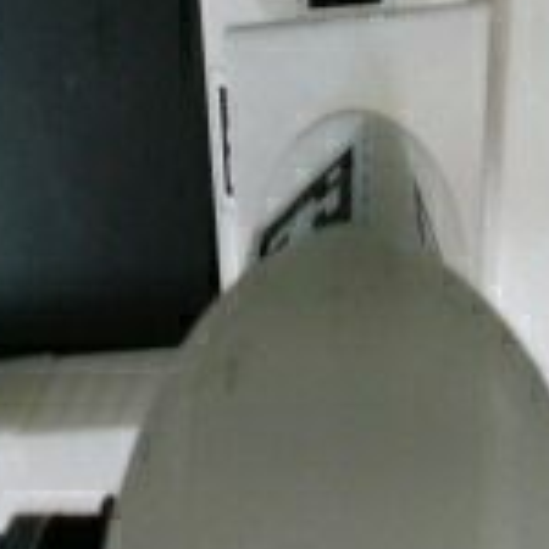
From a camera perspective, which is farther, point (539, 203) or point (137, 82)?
point (137, 82)

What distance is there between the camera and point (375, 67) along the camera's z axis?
0.124 metres

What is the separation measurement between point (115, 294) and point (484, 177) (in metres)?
0.129

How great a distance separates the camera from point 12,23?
191 mm

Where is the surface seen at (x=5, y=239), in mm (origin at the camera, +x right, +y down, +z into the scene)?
(-95, -7, 209)

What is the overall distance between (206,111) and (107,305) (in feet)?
0.184

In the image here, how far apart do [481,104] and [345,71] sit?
0.030 meters

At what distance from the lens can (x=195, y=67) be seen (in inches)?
7.47

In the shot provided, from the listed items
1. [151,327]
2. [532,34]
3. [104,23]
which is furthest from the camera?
[151,327]

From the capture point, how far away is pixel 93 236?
0.206m

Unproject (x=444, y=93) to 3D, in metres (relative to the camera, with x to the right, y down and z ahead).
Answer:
(0.037, -0.022, 0.124)

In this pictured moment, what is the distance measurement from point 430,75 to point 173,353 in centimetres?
11.9

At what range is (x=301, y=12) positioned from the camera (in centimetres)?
16.1

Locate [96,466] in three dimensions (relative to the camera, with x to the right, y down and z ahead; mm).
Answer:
(-57, 35, 192)

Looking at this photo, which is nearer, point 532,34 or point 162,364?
point 532,34

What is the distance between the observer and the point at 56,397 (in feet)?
0.674

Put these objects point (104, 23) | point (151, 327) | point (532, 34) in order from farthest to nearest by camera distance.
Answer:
point (151, 327)
point (104, 23)
point (532, 34)

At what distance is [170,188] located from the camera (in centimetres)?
20.0

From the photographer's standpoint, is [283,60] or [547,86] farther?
[547,86]

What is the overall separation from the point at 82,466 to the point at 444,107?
0.132 meters

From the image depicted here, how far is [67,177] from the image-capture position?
7.96 inches

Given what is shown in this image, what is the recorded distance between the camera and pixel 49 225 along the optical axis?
0.678 feet

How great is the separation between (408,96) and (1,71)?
0.139m
